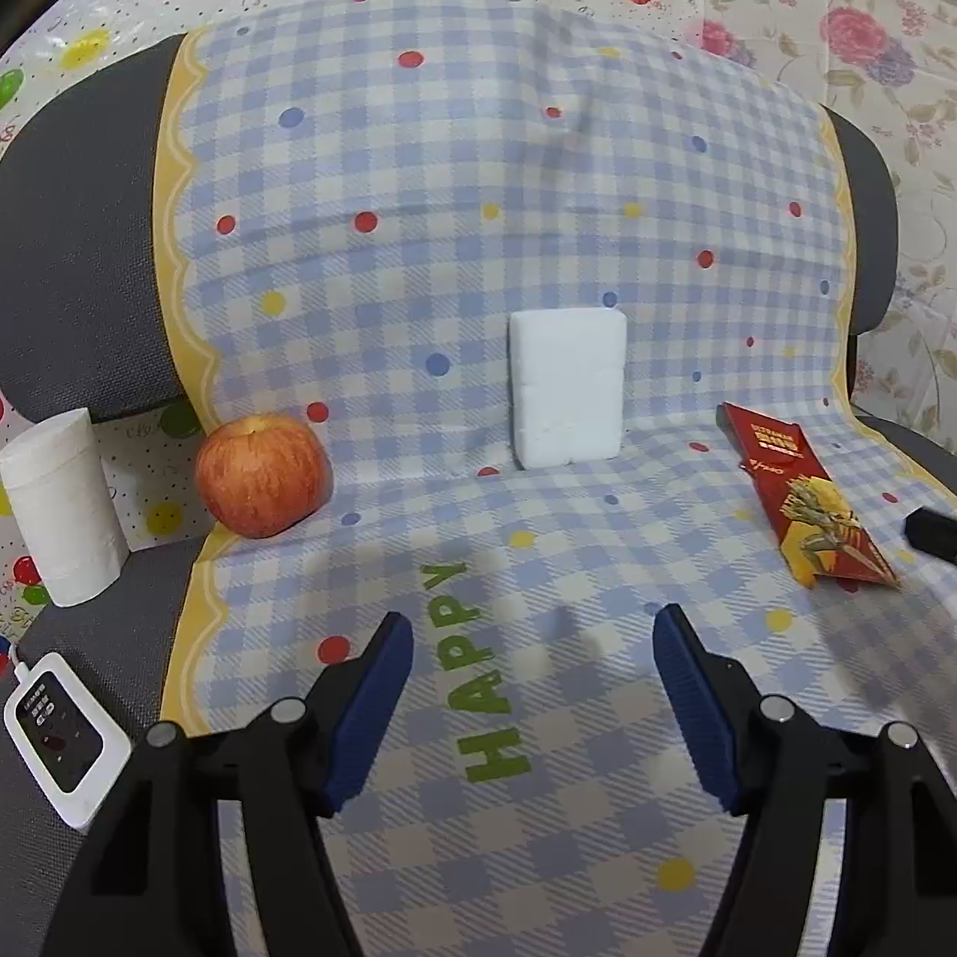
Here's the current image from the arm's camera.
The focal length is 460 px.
the white foam block at (568,356) observed depth (meters): 0.27
the white foam block at (568,356) grasp width (meters): 0.07
